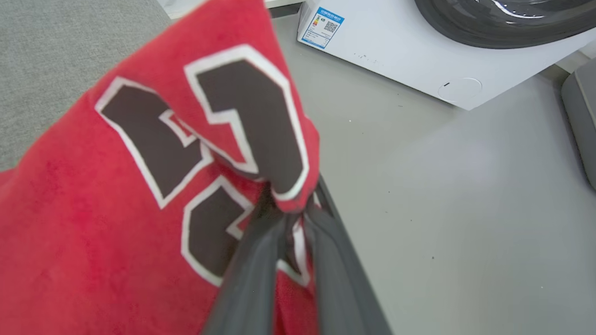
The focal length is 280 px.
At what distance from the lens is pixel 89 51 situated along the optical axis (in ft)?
0.592

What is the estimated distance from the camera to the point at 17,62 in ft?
0.520

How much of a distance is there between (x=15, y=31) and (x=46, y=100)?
0.059 metres

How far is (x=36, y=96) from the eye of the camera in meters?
0.156

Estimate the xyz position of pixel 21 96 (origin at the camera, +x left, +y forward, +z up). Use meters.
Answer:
(0.162, 0.153, 0.041)

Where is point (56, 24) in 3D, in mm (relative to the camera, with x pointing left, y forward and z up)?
(165, 178, 98)

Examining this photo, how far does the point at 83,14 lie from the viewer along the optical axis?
190 mm

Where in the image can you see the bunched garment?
[71, 230]

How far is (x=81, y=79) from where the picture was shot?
6.75 inches

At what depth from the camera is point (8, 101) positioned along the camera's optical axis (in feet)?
0.488

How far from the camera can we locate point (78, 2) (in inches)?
7.57

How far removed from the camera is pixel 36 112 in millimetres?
153
